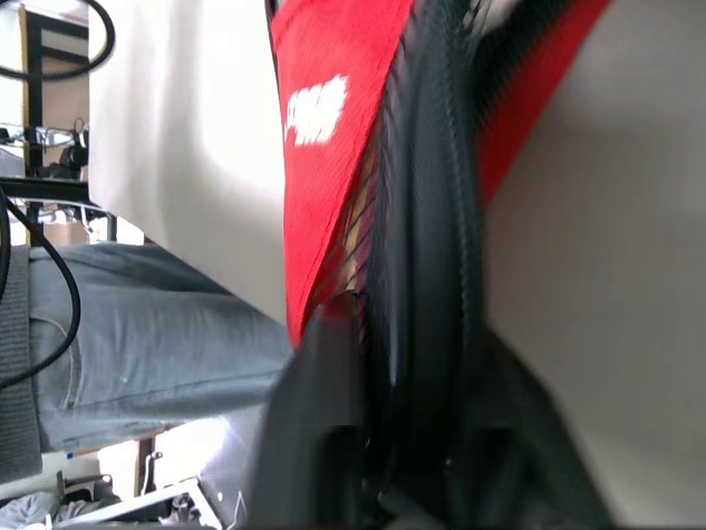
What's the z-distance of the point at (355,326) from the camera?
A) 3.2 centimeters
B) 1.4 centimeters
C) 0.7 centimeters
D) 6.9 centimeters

D

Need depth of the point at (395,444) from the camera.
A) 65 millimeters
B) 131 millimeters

A

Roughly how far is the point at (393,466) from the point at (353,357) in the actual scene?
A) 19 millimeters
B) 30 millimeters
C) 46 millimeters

A

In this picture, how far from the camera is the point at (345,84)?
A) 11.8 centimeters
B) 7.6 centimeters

A

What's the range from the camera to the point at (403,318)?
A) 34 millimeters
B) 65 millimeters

B

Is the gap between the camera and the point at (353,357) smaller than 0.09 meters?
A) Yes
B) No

A

